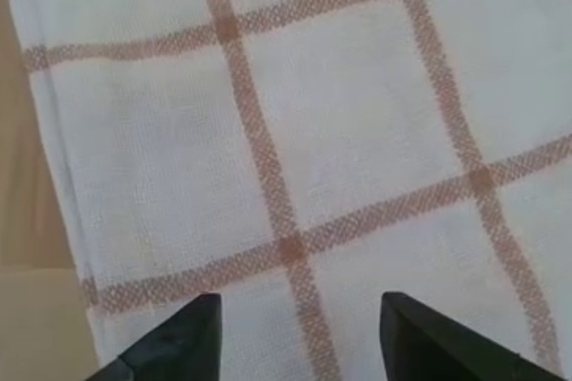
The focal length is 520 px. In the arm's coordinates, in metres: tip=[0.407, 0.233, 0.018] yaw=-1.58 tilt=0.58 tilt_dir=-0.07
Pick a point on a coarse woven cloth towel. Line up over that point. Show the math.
Coarse woven cloth towel: at (453, 128)
Spot straight below the gripper: (297, 329)
Gap right in the picture ≈ 0.043 m
Gap up in the picture ≈ 0.055 m
Picture right, in the arm's axes = (cos(yaw), sin(yaw)) = (cos(-1.58), sin(-1.58)) = (-0.009, -1.000)
Picture up, in the arm's axes = (-sin(yaw), cos(yaw)) = (1.000, -0.009)
Move = gap right · picture right + gap up · picture up = 0.043 · (-0.009, -1.000) + 0.055 · (1.000, -0.009) = (0.055, -0.043) m
New position = tip + move = (0.407, 0.233) + (0.055, -0.043) = (0.462, 0.190) m
Distance to move = √(0.055² + (-0.043)²) = 0.070 m
Lined up before moving (within 0.02 m)? 0.070 ≥ 0.02, so no
